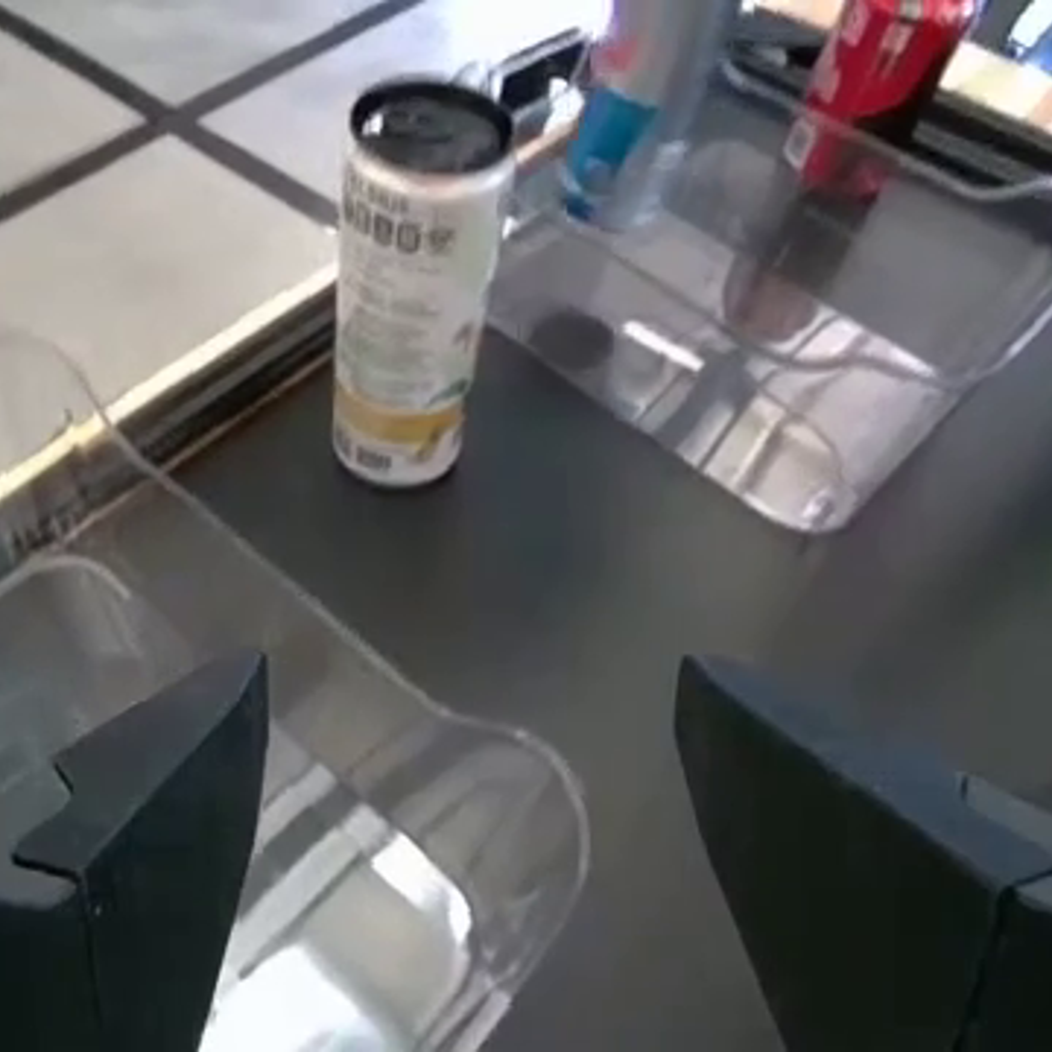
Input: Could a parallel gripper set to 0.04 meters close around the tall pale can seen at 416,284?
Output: no
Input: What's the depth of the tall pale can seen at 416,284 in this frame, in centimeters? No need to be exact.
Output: Roughly 32 centimeters from the viewpoint.
